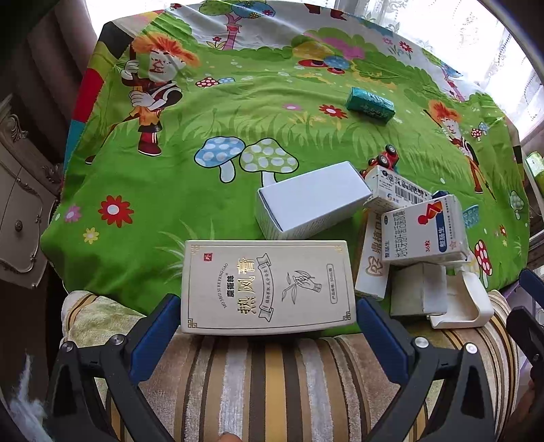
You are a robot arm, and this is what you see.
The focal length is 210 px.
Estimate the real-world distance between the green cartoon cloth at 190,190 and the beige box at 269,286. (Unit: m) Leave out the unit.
0.116
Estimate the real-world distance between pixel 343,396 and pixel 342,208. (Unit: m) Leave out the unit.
0.124
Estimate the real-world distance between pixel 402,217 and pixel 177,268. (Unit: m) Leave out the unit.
0.177
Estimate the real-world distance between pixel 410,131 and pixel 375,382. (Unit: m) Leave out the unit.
0.350
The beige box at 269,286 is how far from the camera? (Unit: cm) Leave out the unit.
10.6
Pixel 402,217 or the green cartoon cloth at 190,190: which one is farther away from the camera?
green cartoon cloth at 190,190
